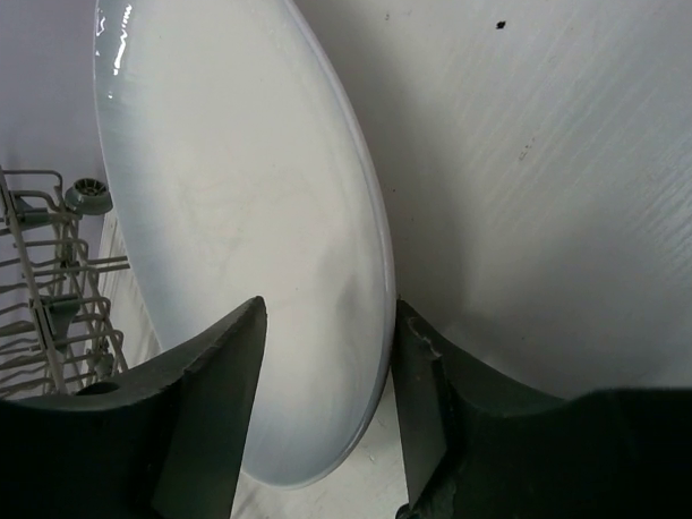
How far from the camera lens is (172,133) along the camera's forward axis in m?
0.270

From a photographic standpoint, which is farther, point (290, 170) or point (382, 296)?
point (290, 170)

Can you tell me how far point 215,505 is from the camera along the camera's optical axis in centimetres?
9.4

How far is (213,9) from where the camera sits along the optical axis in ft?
0.727

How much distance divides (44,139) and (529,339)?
1.315 ft

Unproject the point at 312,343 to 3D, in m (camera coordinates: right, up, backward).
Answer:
(-0.015, -0.036, -0.192)

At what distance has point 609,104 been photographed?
10.7cm

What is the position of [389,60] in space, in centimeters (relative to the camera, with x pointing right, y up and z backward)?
(1.5, 7.1, -15.7)

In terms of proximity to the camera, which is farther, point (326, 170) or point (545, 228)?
point (326, 170)

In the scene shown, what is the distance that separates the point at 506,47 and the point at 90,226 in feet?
1.298

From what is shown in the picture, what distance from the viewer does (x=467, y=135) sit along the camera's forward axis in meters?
0.137

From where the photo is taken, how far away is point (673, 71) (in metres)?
0.098

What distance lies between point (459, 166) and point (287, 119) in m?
0.083

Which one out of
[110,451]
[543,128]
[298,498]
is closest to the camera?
[110,451]

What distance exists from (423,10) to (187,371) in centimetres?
13.2

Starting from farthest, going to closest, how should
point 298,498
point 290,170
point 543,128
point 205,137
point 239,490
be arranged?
point 239,490 > point 205,137 > point 298,498 > point 290,170 > point 543,128

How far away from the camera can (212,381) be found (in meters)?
0.090

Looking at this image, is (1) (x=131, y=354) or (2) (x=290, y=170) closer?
(2) (x=290, y=170)

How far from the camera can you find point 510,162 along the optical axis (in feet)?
0.417

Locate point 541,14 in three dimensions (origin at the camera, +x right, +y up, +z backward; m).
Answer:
(0.052, 0.065, -0.117)

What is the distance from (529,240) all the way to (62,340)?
27.0 cm

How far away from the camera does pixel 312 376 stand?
0.193 metres

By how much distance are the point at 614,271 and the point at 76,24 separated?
379mm
